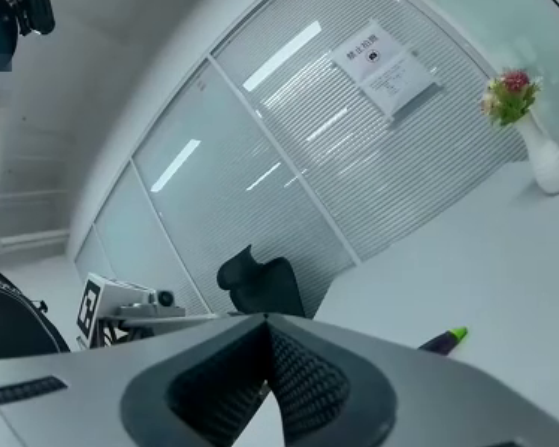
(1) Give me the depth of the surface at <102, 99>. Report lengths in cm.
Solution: 196.0 centimetres
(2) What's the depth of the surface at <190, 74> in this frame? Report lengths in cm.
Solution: 141.7 centimetres
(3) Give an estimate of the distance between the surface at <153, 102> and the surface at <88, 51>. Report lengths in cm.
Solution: 130.9 centimetres
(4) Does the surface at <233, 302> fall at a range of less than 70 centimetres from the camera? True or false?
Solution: false
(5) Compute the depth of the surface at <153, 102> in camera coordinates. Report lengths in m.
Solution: 1.643 metres
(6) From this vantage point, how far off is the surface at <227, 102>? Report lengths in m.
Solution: 1.354 metres
